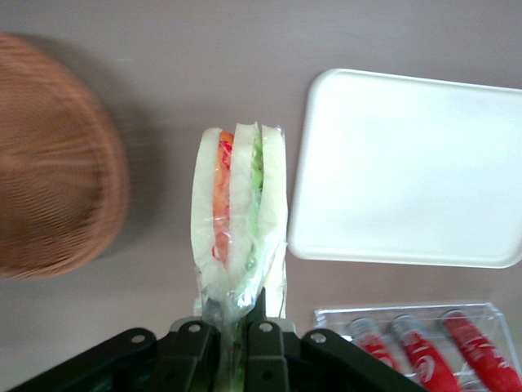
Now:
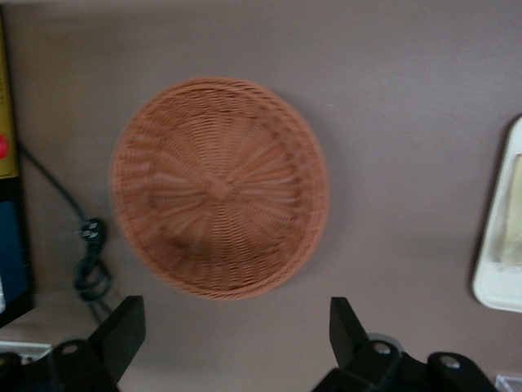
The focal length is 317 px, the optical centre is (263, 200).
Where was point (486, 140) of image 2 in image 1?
[291, 98]
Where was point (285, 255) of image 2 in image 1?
[92, 230]
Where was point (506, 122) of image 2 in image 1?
[309, 80]
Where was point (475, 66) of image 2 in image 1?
[272, 15]
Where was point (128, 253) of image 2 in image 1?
out of view
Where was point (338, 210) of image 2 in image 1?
[151, 177]
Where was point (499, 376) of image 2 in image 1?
[318, 310]
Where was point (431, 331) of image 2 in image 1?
hidden
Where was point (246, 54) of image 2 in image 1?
out of view
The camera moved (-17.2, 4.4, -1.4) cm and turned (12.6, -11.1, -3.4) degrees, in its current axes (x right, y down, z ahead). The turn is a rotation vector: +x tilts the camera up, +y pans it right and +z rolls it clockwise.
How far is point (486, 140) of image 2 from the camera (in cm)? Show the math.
In image 1: (291, 98)
Lens distortion: small
Without the rotation = (291, 98) rotated by (-12.6, 11.1, 3.4) degrees = (356, 172)
Shift in x = 356 - 486 = -130 px
Pixels from centre = 356 - 263 = 93 px
Depth = (focal length * move right - pixels from centre * move ahead) / shift = (317 * (-17.2) - 93 * (-1.4)) / (-130) = (-5452.4 - (-130.2)) / (-130) = -5322.2 / (-130) = 40.9 cm
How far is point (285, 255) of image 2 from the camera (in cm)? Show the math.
In image 1: (92, 230)
Lens distortion: small
Without the rotation = (92, 230) rotated by (-12.6, 11.1, 3.4) degrees = (156, 289)
Shift in x = 156 - 285 = -129 px
Pixels from centre = 156 - 263 = -107 px
Depth = (focal length * move right - pixels from centre * move ahead) / shift = (317 * (-17.2) - (-107) * (-1.4)) / (-129) = (-5452.4 - 149.8) / (-129) = -5602.2 / (-129) = 43.4 cm
